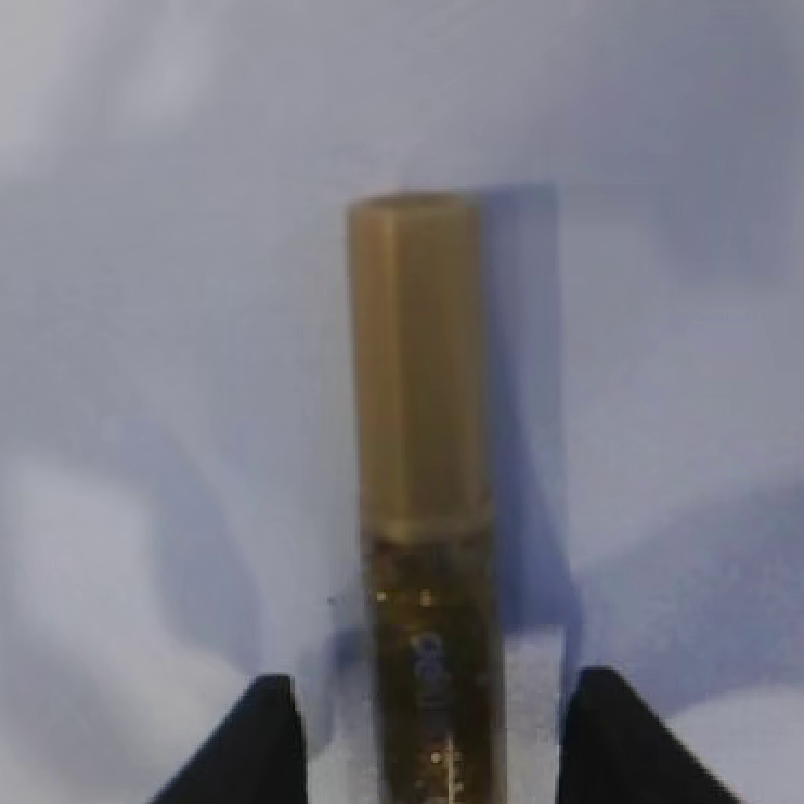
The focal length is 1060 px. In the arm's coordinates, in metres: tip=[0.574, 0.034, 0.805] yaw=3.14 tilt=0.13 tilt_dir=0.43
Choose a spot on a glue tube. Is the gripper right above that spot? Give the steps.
Glue tube: at (428, 653)
Spot straight below the gripper: (425, 703)
Error right in the image: about 0.001 m
Error up in the image: about 0.013 m
Image right, in the arm's axes = (cos(yaw), sin(yaw)) = (cos(3.14), sin(3.14)) = (-1.000, 0.002)
Image up, in the arm's axes = (-sin(yaw), cos(yaw)) = (-0.002, -1.000)
Move = error right * image right + error up * image up = 0.001 * (-1.000, 0.002) + 0.013 * (-0.002, -1.000) = (-0.001, -0.013) m
Target = tip + move = (0.574, 0.034) + (-0.001, -0.013) = (0.573, 0.021) m
Distance to move = sqrt((-0.001)^2 + (-0.013)^2) = 0.013 m
Lined up (within 0.02 m)? 0.013 < 0.02, so yes
